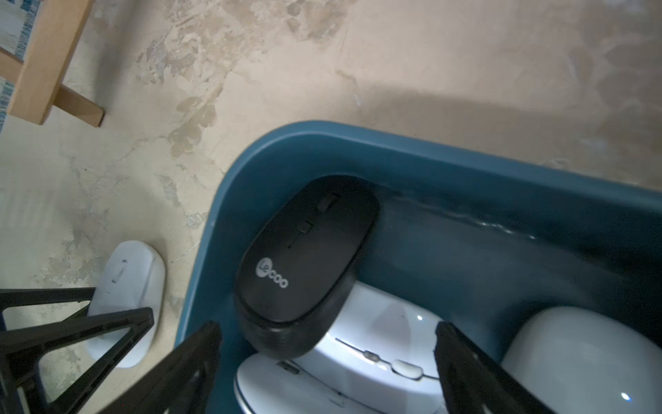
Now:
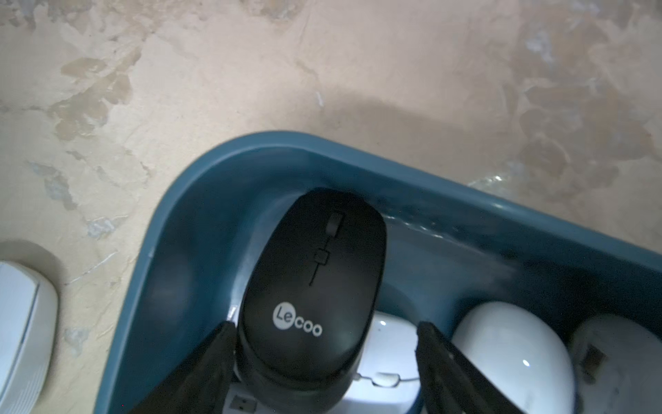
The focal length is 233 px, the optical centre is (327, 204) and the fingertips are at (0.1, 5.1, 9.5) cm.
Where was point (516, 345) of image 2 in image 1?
[596, 362]
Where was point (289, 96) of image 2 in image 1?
[331, 102]
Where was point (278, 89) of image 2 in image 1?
[322, 97]
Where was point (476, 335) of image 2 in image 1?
[536, 345]
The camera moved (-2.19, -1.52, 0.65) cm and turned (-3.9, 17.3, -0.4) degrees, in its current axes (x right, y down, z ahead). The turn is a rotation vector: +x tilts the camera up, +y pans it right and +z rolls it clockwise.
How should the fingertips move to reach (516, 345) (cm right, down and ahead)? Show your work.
In image 1: (596, 362)
Lens distortion: small
With the camera's turn undone = (596, 362) rotated by (3.9, -17.3, 0.4) degrees = (465, 309)
Parallax in x = 465 - 516 = -51 px
Pixels from centre = 465 - 327 = 138 px
Depth = (focal length * move right - pixels from centre * move ahead) / parallax = (233 * (-2.19) - 138 * 0.65) / (-51) = (-510.27 - 89.7) / (-51) = -599.97 / (-51) = 11.8 cm
Right of the camera ≈ 9.6 cm
Down from the camera ≈ 6.6 cm
From the fingertips = (right, down, depth) - fingertips = (9.6, 6.6, 11.8) - (0.1, 5.1, 9.5) = (9.5, 1.5, 2.3) cm
Between the fingers? no
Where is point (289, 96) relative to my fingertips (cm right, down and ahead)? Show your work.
In image 1: (331, 102)
Lens distortion: small
With the camera's turn undone = (331, 102) rotated by (3.9, -17.3, 0.4) degrees = (258, 77)
Parallax in x = 258 - 289 = -31 px
Pixels from centre = 258 - 327 = -69 px
Depth = (focal length * move right - pixels from centre * move ahead) / parallax = (233 * (-2.19) - (-69) * 0.65) / (-31) = (-510.27 - (-44.85)) / (-31) = -465.42 / (-31) = 15.0 cm
Right of the camera ≈ -2.4 cm
Down from the camera ≈ -6.5 cm
From the fingertips = (right, down, depth) - fingertips = (-2.4, -6.5, 15.0) - (0.1, 5.1, 9.5) = (-2.5, -11.6, 5.5) cm
Between the fingers? no
